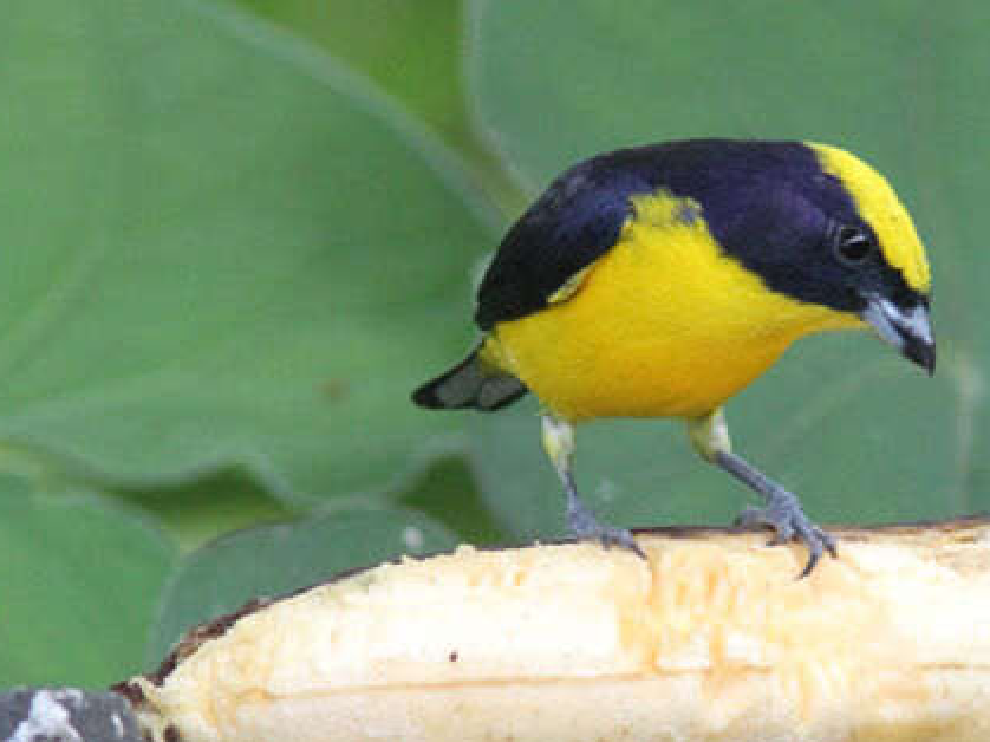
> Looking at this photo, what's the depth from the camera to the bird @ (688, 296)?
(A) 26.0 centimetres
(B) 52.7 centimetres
B
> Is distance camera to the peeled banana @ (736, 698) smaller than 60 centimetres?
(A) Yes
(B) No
A
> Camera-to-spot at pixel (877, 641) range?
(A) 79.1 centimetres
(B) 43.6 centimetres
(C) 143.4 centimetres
B
